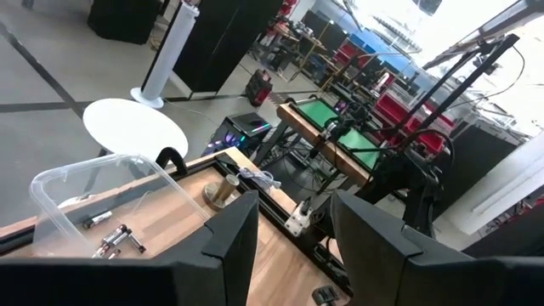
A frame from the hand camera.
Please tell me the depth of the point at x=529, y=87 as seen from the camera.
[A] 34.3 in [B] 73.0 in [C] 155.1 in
[C]
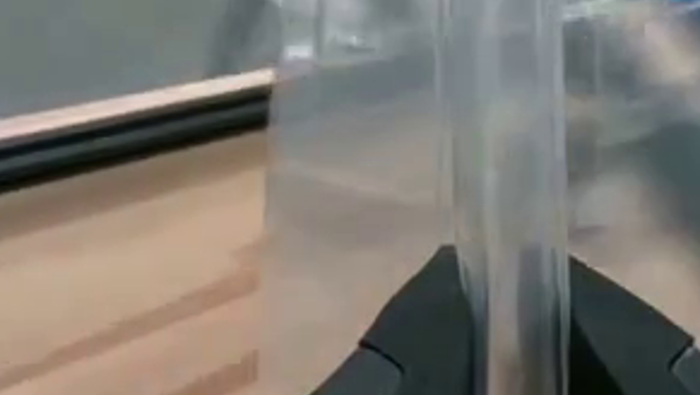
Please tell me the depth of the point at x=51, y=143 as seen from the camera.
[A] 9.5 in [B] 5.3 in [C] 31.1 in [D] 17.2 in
[D]
